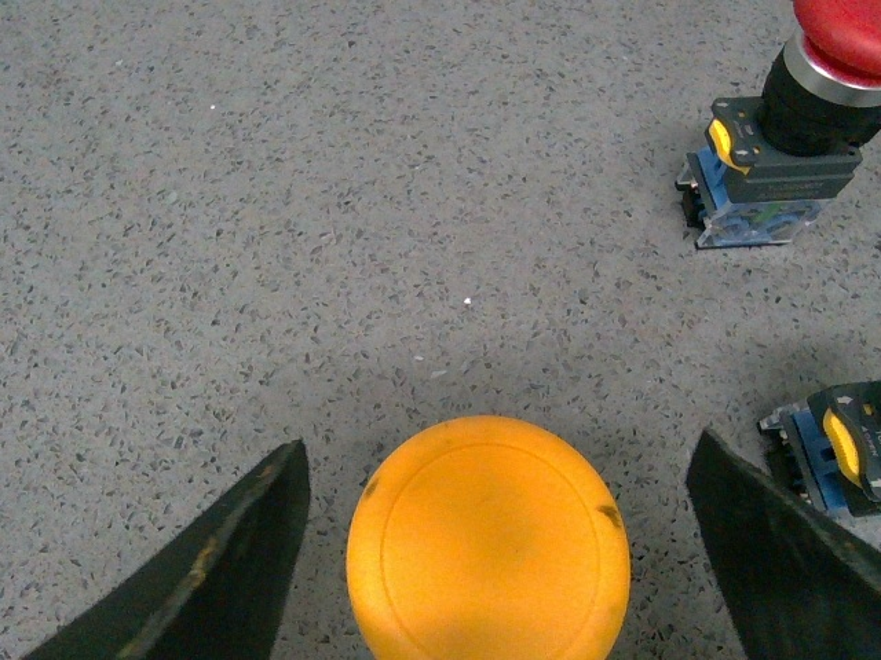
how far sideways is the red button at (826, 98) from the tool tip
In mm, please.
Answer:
Just about 83 millimeters to the right.
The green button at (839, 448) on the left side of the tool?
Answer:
No
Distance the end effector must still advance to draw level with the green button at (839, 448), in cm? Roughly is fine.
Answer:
1 centimeter in the pointing direction.
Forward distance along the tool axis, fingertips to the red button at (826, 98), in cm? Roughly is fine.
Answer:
The red button at (826, 98): 6 centimeters.
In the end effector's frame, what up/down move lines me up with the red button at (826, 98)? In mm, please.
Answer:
Go 51 millimeters up.
